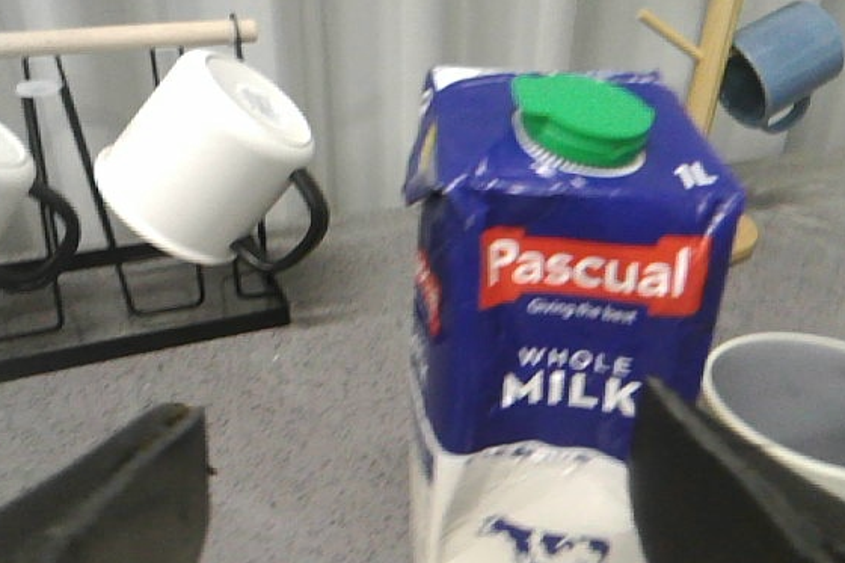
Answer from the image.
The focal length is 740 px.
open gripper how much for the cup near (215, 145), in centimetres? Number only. 11.5
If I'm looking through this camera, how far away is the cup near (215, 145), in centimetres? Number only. 37.4
